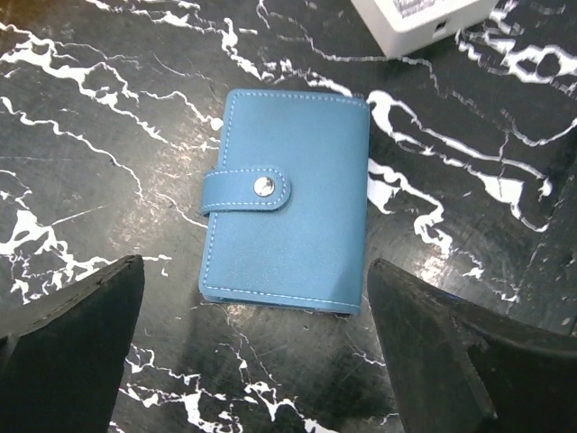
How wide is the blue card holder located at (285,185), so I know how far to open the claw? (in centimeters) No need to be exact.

8

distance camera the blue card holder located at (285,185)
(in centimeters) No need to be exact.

18

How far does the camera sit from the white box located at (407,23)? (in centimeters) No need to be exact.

20

